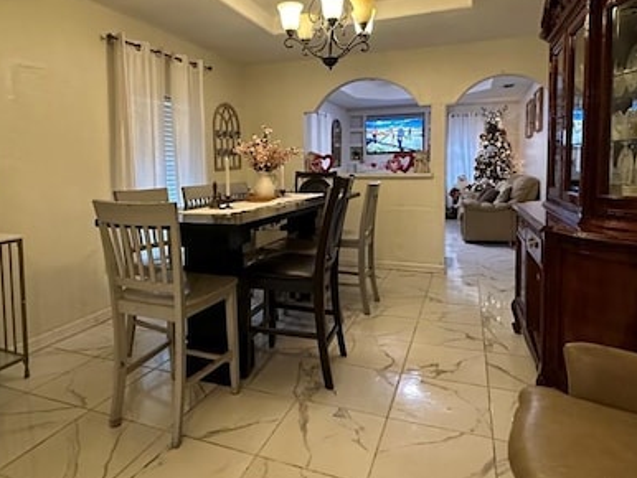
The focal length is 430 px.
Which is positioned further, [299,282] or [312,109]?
[312,109]

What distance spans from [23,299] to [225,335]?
1.10 meters

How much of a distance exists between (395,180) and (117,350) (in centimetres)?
346

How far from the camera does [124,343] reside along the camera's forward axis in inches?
78.5

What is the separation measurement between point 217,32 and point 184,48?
0.43 meters

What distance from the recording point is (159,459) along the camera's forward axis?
1.79 meters

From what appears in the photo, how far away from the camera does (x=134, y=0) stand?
2943 millimetres

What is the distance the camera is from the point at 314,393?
2299 mm

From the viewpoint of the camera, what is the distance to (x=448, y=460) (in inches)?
71.0

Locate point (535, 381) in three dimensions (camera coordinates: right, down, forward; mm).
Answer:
(1087, 704, 2325)

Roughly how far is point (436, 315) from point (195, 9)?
298cm

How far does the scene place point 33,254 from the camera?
273cm

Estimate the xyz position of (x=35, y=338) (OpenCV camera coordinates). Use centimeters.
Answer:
(-182, 63, 277)

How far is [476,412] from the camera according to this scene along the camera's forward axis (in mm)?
2135

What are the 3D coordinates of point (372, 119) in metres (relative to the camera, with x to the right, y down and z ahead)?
(1.14, -2.64, 9.29)

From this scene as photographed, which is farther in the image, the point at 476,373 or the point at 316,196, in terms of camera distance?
the point at 316,196

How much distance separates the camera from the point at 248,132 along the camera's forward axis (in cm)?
505

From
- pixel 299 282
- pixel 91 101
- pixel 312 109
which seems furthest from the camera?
pixel 312 109

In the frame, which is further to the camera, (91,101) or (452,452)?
(91,101)

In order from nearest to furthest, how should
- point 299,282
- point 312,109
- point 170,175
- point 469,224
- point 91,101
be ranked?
point 299,282 → point 91,101 → point 170,175 → point 312,109 → point 469,224

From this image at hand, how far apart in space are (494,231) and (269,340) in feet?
14.7

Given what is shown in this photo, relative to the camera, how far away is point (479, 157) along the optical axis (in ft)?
26.1

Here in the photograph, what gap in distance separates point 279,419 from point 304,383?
35 cm
